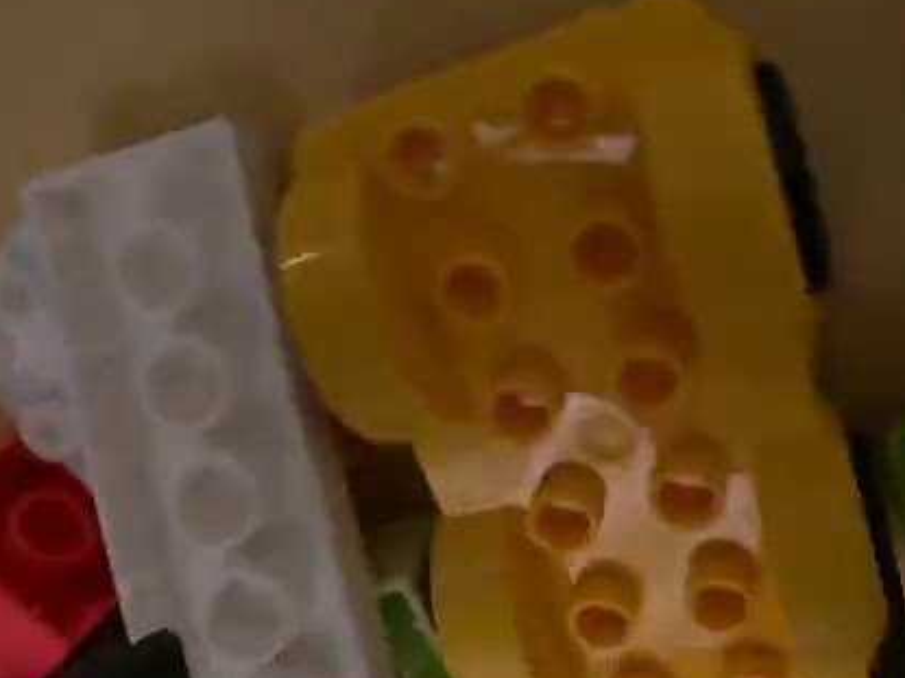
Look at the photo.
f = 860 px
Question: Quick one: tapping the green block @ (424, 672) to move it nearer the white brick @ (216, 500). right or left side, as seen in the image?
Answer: Right.

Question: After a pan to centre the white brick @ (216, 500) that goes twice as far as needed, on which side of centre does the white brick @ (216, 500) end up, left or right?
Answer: Right.

